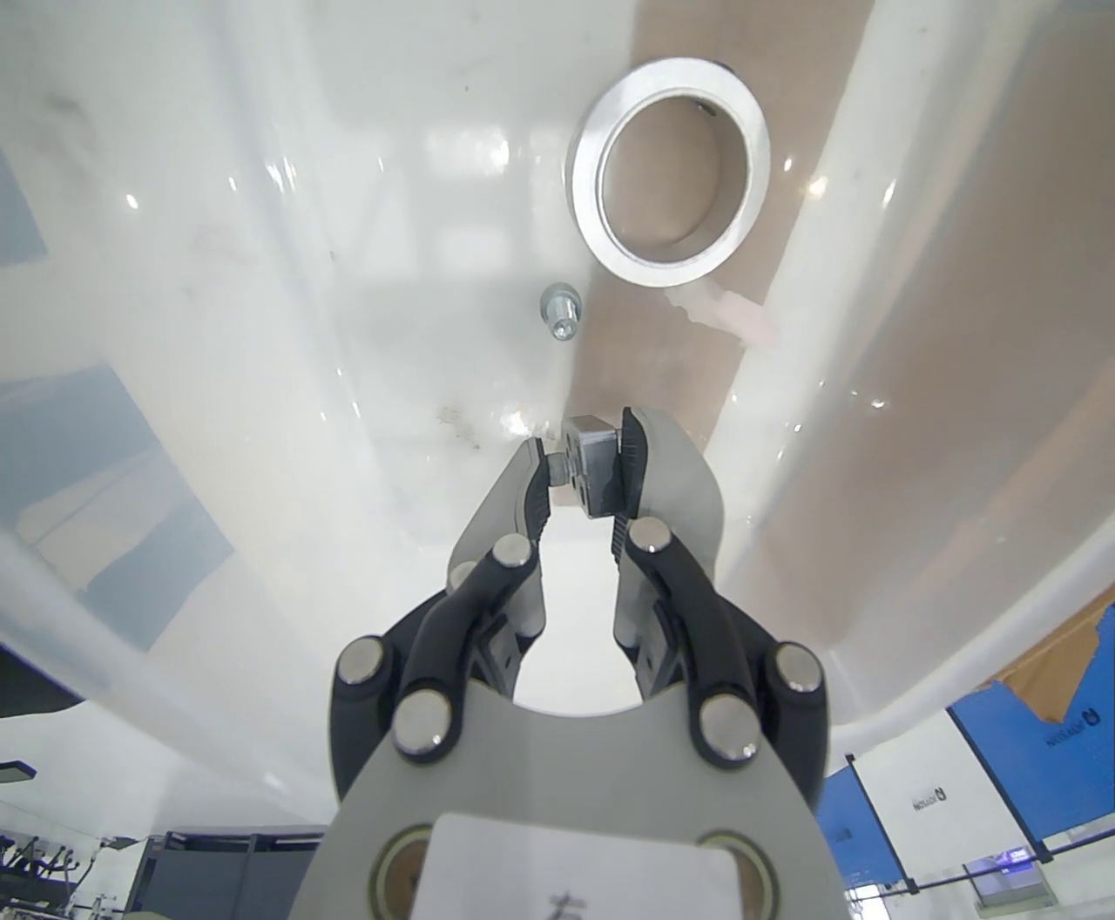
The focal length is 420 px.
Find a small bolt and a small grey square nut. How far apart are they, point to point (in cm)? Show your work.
Small bolt: pixel (559, 311), depth ≈ 12.7 cm
Small grey square nut: pixel (591, 473), depth ≈ 12.2 cm
Offset in the image plane ≈ 4.9 cm
Depth offset = 12.7 - 12.2 = 0.5 cm
Total distance = sqrt(offset in the image plane^2 + depth offset^2) = sqrt(4.9^2 + 0.5^2) = 4.9 cm
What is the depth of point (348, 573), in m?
0.193
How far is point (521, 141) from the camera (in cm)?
10.2
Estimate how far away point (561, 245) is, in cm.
11.9
